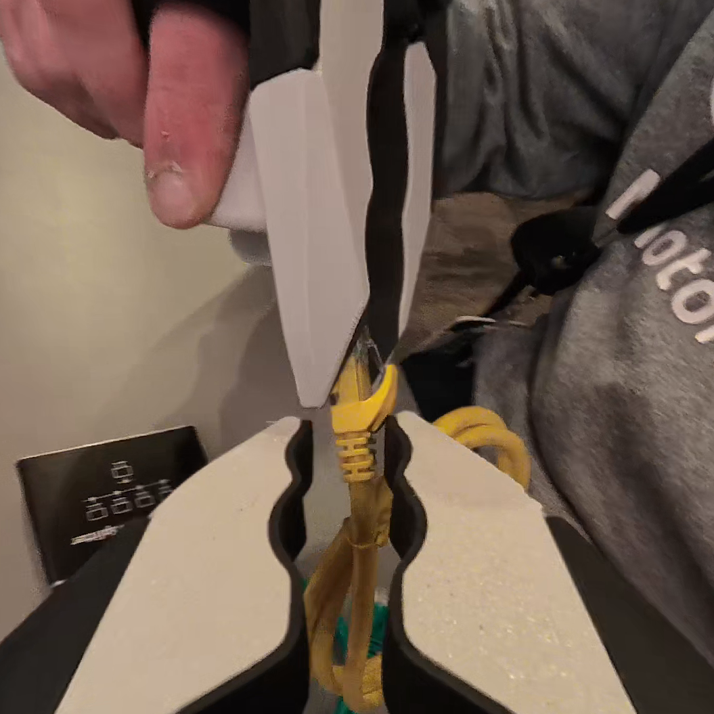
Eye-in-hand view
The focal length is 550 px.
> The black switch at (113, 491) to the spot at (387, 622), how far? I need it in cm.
21.7 cm.
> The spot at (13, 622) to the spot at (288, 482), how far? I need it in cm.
21.3 cm.
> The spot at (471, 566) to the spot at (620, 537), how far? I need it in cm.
28.6 cm.
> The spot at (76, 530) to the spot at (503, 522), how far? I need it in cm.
21.6 cm.
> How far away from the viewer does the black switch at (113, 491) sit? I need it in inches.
9.8 in.
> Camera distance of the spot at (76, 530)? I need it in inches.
9.2 in.
